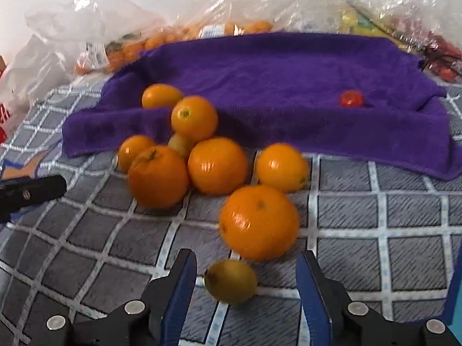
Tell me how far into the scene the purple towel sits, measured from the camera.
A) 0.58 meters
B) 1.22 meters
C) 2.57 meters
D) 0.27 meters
D)
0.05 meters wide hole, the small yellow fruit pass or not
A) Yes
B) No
A)
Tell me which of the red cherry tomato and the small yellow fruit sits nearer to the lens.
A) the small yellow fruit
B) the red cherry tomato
A)
